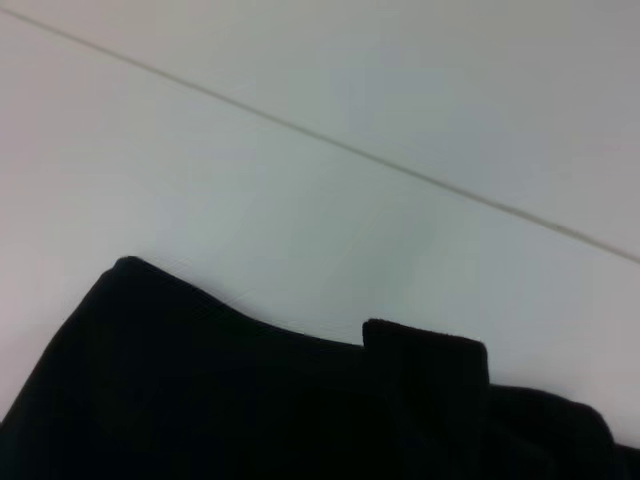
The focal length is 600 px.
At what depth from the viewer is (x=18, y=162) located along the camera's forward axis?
0.417 m

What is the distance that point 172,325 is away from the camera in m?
0.305

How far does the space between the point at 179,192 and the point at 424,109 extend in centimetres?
17.0

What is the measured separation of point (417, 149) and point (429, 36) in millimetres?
131

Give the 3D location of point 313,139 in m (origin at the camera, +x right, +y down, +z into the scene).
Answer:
(-0.008, -0.067, 0.398)

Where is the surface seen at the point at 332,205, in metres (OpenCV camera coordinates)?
(0.004, -0.021, 0.356)

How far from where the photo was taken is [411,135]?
1.279ft

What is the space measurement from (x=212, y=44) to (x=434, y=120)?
8.05 inches

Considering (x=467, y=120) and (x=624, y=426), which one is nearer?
(x=624, y=426)

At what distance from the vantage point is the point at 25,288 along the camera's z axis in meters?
0.338

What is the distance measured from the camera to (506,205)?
0.340 meters

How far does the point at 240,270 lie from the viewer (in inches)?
12.97

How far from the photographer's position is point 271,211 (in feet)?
1.172

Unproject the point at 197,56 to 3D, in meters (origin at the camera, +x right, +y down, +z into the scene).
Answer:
(-0.102, -0.146, 0.483)

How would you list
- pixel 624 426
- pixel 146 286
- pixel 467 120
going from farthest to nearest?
1. pixel 467 120
2. pixel 146 286
3. pixel 624 426

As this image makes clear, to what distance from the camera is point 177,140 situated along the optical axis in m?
0.414

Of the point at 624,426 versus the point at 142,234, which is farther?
the point at 142,234

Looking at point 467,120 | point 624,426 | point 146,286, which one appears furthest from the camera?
point 467,120

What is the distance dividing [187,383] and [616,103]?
0.311m

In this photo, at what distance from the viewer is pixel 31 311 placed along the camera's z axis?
32.6cm

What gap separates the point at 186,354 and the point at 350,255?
0.100 m

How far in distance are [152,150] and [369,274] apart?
0.184 m
